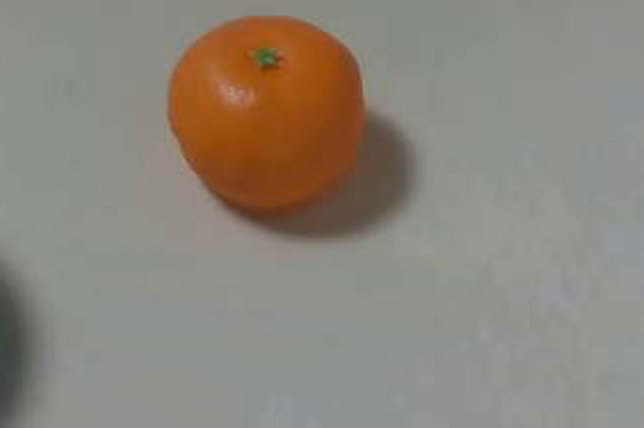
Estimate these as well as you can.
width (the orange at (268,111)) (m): 0.074
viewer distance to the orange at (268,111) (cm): 43.3
